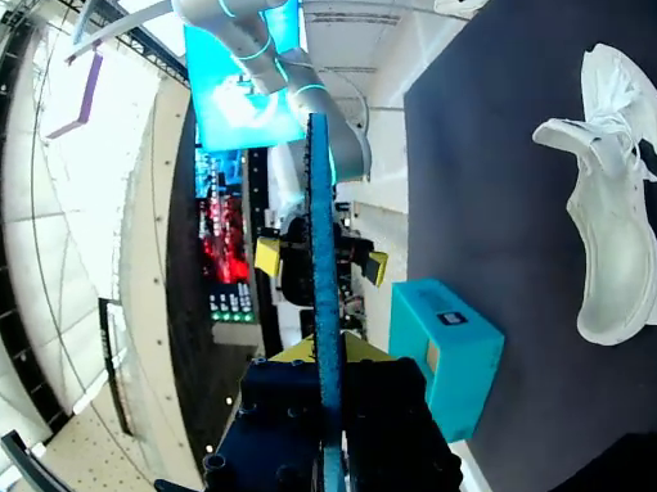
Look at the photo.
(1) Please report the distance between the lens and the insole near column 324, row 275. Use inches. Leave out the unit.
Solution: 3.0
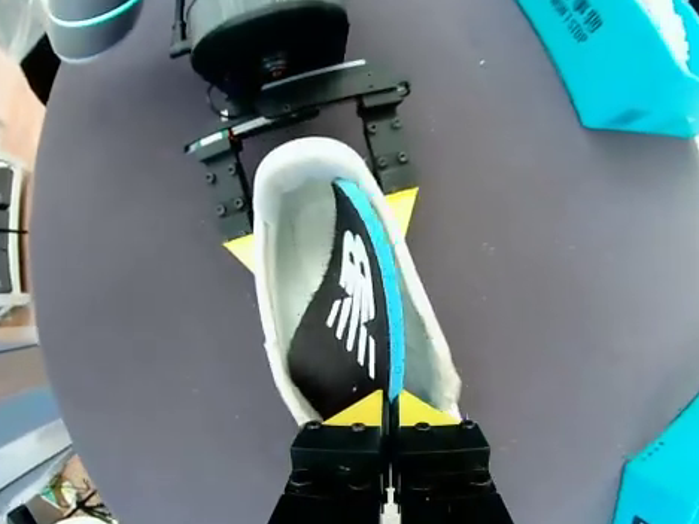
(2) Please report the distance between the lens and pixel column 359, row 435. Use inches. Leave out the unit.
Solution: 3.2
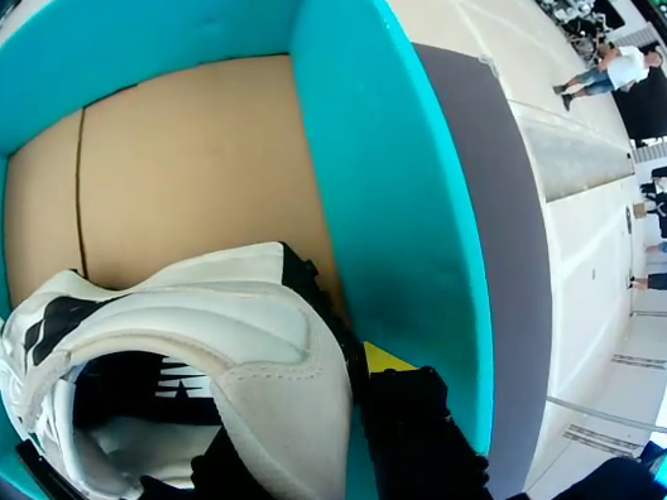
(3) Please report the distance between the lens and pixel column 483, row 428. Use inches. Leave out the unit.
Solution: 3.1
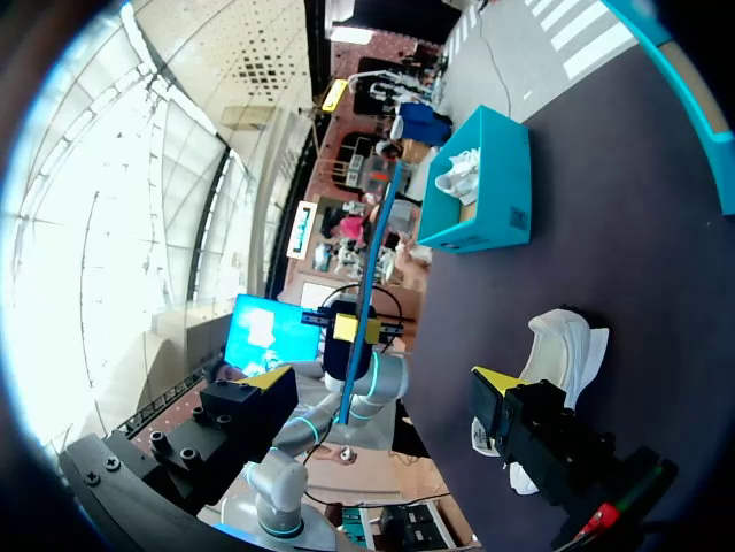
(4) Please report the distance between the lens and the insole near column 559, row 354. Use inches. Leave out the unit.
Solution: 9.2
